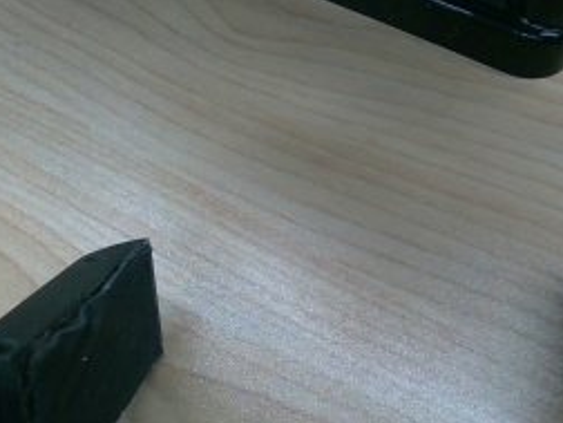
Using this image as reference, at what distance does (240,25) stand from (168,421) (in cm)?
10.6

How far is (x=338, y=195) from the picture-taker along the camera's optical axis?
11.4 centimetres

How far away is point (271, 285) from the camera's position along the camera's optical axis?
10.5 cm

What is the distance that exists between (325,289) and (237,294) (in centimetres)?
1.9

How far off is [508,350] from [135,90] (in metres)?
0.112

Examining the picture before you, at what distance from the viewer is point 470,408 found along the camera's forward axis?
8.8 cm

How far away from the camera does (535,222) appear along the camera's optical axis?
4.10 inches

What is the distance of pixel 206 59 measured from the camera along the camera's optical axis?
0.139 meters

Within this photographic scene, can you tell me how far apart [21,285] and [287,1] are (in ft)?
0.341

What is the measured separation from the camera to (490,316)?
0.313ft

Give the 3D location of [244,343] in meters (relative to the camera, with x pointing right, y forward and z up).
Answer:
(-0.007, 0.100, -0.027)

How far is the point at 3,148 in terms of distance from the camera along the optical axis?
0.132 m

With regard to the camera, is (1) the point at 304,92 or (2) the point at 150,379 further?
(1) the point at 304,92

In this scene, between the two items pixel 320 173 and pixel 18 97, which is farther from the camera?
pixel 18 97

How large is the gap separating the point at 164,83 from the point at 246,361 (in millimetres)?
79

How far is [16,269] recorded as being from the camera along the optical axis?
115 mm

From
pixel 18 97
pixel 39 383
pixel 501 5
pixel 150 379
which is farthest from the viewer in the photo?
pixel 18 97

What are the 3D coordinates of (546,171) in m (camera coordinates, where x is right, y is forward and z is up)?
(0.064, 0.110, 0.010)

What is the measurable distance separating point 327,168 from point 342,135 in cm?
1.1

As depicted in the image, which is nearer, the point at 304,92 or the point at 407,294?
the point at 407,294

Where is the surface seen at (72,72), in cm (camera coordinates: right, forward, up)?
(-5.7, 14.2, 3.8)

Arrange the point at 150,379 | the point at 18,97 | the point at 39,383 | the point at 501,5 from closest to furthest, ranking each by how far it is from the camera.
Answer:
the point at 39,383 < the point at 150,379 < the point at 501,5 < the point at 18,97

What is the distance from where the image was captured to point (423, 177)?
11.3cm
